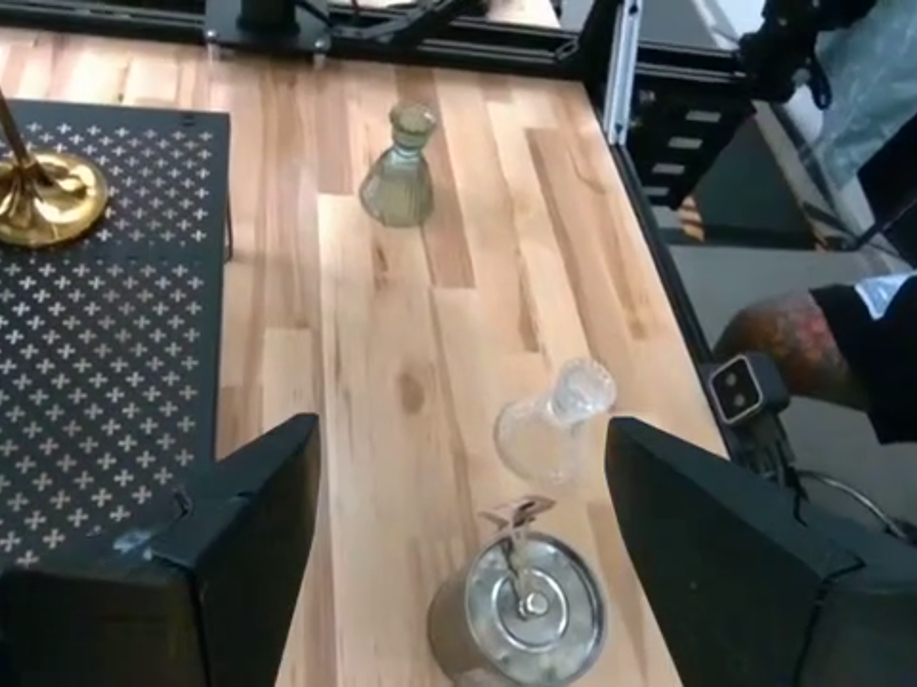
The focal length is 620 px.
### which way do i move the gripper sideways to get away from the brass stem at [21, 149]?
A: left
B: right
B

### Right or left — which way should the gripper go to line up with the brass candlestick at [39, 193]?
A: right
B: left
B

### So if the arm pushes the gripper 500 millimeters forward, do the fingertips end up past the brass stem at [21, 149] or not?
A: Yes
B: No
A

